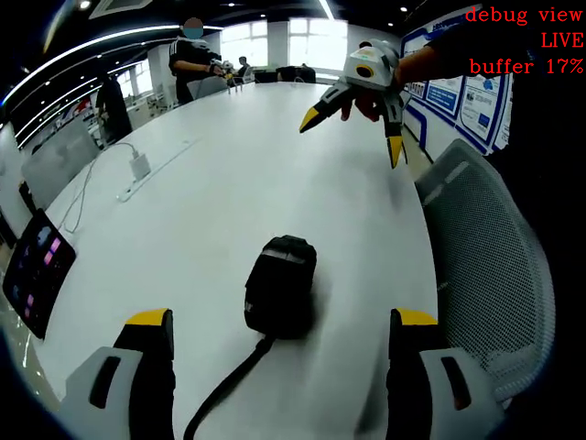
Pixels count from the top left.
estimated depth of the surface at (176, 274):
8.3 inches.
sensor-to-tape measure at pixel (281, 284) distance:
4.9 inches.
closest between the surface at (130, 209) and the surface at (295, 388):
The surface at (295, 388).
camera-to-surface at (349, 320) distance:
7.0 inches.
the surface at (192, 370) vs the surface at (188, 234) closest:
The surface at (192, 370).
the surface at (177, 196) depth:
12.4 inches.
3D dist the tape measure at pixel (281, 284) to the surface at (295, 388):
4.4 inches.
